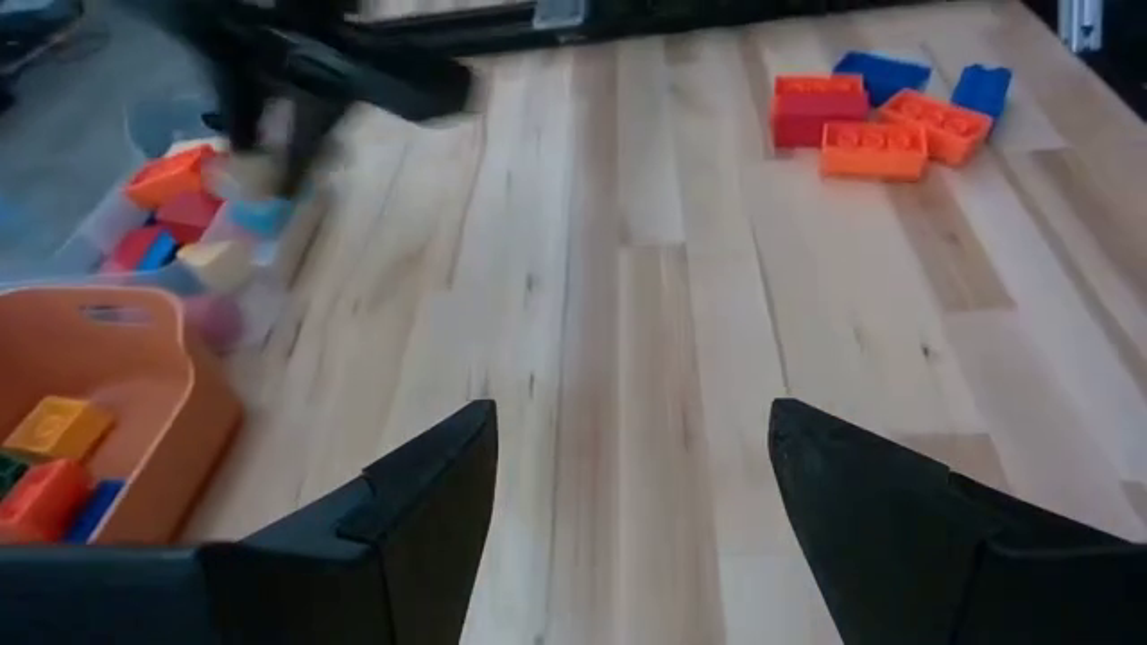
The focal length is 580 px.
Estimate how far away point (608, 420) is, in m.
0.308
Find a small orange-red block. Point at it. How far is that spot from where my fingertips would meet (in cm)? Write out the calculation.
Where the fingertips would meet: pixel (632, 428), depth ≈ 11.0 cm
Small orange-red block: pixel (957, 128), depth ≈ 38.7 cm
Forward = object depth − fingertip depth = 38.7 − 11.0 = 27.7 cm
Right of the fingertips ≈ 24.5 cm
Down from the fingertips ≈ -15.3 cm
Straight-line distance = √(forward² + right² + down²) = √(27.7² + 24.5² + (-15.3)²) = 40.0 cm
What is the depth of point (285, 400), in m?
0.345
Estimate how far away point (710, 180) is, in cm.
41.9
